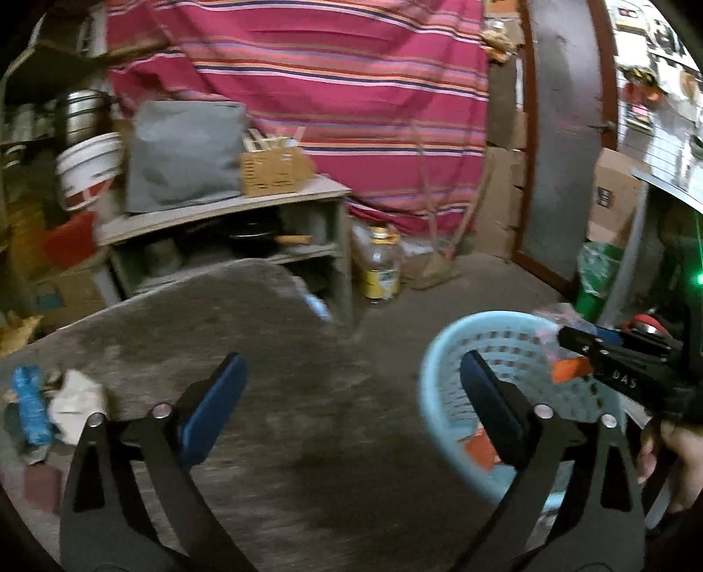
* **the point at [313, 317] or the point at [383, 98] in front:** The point at [313, 317]
* **the point at [488, 106] observed depth:** 1237 mm
* **the point at [411, 207] z distance from camera:** 1328 mm
* **distance between the point at [273, 412] and the point at [313, 317]:** 143 mm
* **nearer of the point at [179, 270] and the point at [273, 412]:** The point at [273, 412]
